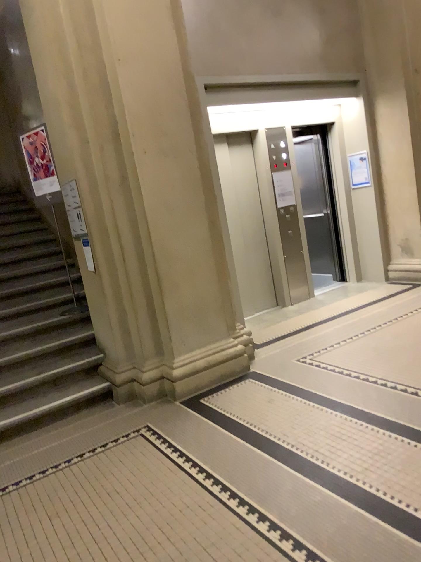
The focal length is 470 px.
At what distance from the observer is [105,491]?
2518mm

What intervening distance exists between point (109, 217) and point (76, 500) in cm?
201

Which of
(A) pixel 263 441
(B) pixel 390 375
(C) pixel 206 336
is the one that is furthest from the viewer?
(C) pixel 206 336

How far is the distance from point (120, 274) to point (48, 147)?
144cm

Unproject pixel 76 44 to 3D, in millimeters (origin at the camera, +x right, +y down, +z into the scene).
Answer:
(-965, -1676, 3381)

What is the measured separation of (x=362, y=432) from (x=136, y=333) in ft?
6.30

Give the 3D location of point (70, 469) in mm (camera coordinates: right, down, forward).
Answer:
(-840, 1174, 2805)

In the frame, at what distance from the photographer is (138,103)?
345cm

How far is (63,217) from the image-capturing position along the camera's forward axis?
15.1 ft

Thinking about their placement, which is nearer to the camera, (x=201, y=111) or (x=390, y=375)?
(x=390, y=375)

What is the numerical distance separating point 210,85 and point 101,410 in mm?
3334

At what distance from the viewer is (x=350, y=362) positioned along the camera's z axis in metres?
3.67

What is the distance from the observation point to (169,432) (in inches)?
121

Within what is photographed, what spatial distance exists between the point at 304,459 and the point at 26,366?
2568 millimetres

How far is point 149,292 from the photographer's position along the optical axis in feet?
12.2

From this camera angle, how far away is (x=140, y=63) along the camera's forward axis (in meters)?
3.44

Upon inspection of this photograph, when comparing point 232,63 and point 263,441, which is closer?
point 263,441

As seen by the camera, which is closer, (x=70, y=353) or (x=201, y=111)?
(x=201, y=111)

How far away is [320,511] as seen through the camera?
6.77ft

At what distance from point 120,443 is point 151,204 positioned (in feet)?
5.64

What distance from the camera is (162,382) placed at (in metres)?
3.71

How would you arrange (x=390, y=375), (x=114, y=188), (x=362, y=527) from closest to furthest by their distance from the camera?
(x=362, y=527), (x=390, y=375), (x=114, y=188)

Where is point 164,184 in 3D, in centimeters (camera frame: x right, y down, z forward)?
(-35, -70, 360)
